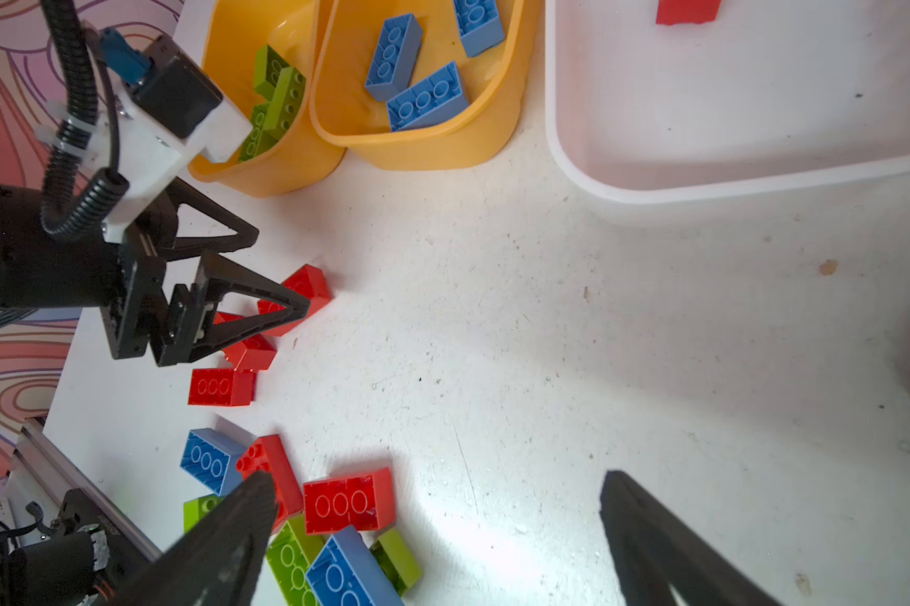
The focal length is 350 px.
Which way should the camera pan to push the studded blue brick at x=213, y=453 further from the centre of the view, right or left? right
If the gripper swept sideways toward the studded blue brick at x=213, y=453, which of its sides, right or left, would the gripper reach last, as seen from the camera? left
